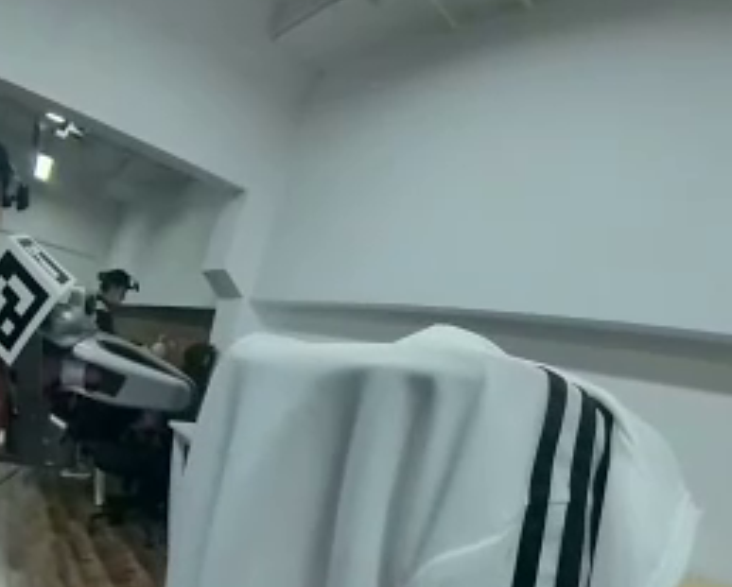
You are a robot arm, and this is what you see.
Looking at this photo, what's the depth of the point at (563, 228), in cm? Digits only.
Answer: 142.4
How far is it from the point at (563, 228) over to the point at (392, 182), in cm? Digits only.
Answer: 101.2
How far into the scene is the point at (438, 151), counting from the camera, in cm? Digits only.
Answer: 205.3
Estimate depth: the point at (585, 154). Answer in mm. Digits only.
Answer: 1452
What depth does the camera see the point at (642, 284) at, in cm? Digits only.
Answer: 114.3
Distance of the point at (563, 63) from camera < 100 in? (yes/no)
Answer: yes
